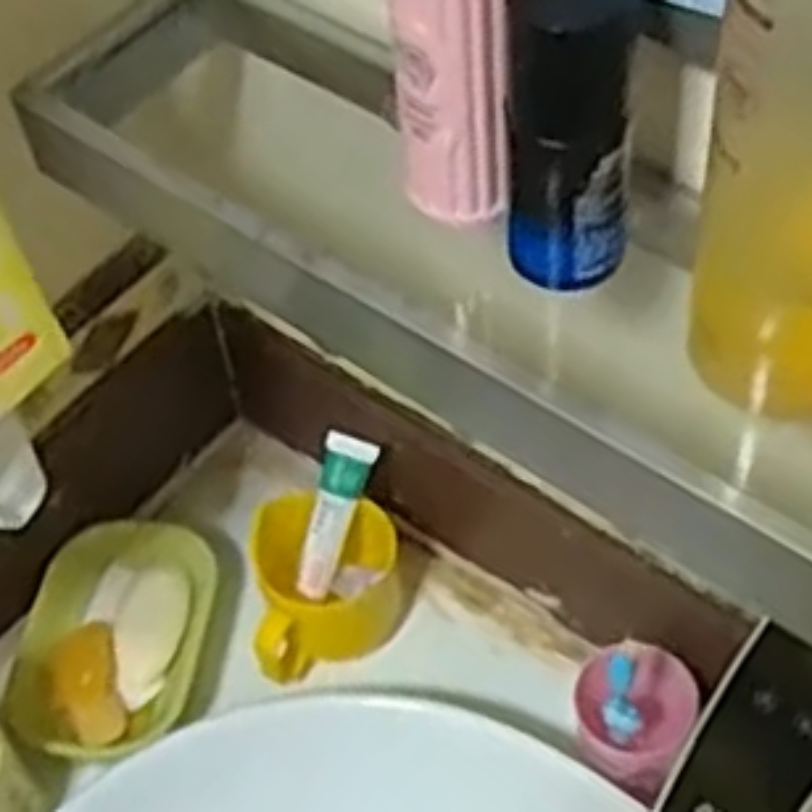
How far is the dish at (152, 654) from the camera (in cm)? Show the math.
Endpoints: (147, 520), (81, 761)
Actual span ≈ 14.2 cm
Span in the image = √((147 - 81)² + (761 - 520)²) = 250 px
Focal length ≈ 1470 px
Depth = focal length × actual span / span in the image = 1470 × 14.2 / 250 = 83.5 cm
